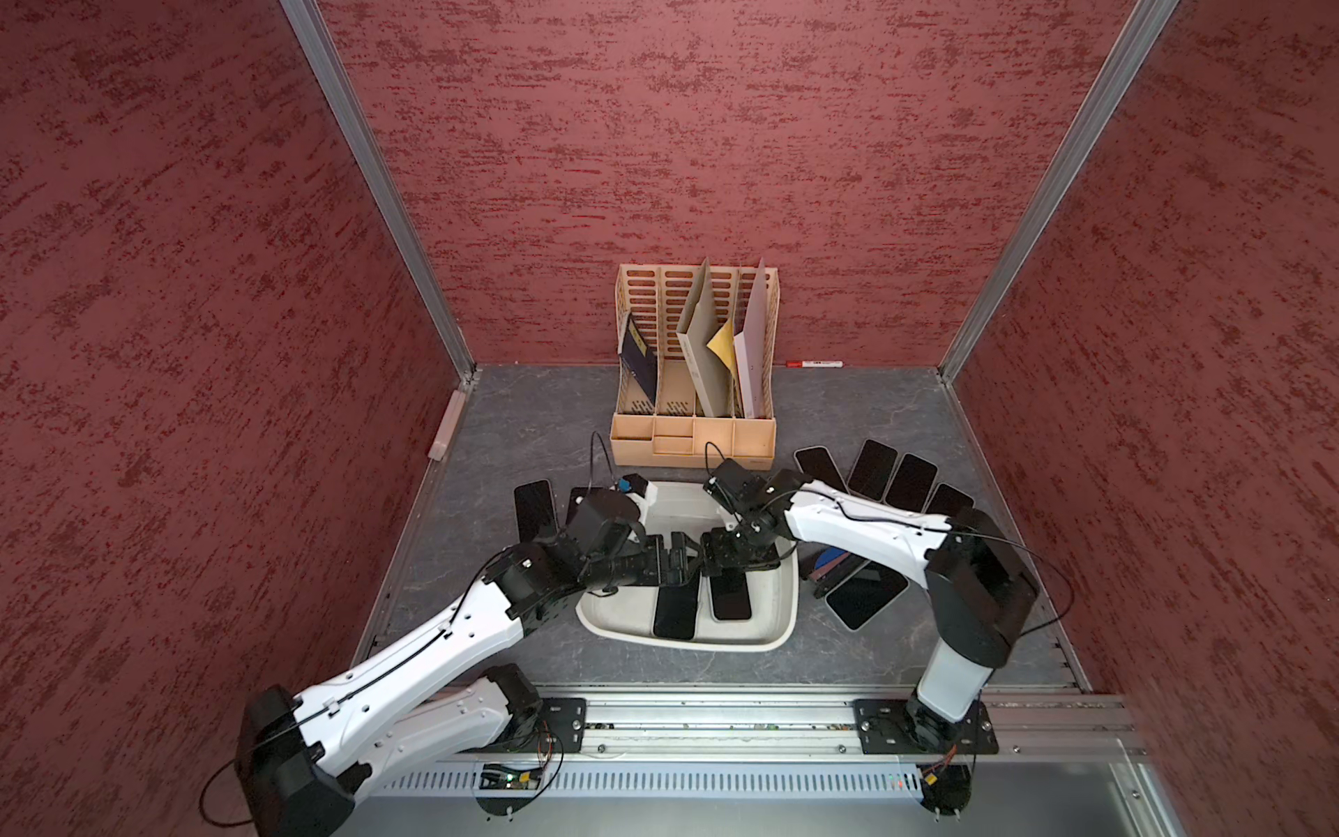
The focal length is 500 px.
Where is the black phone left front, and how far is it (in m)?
(535, 500), 0.997 m
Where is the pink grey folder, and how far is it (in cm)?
(750, 381), 95.9 cm
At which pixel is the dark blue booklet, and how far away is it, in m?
(638, 354), 1.138 m
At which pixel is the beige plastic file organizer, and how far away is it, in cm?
(697, 348), 91.6 cm
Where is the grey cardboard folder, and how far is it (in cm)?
(715, 378), 102.9 cm
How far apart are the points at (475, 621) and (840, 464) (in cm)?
77.9
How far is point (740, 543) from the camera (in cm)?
74.4
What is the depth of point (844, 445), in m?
1.10
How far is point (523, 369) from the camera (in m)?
1.23
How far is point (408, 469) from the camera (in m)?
1.03
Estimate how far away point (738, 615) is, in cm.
81.3
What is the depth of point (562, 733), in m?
0.74
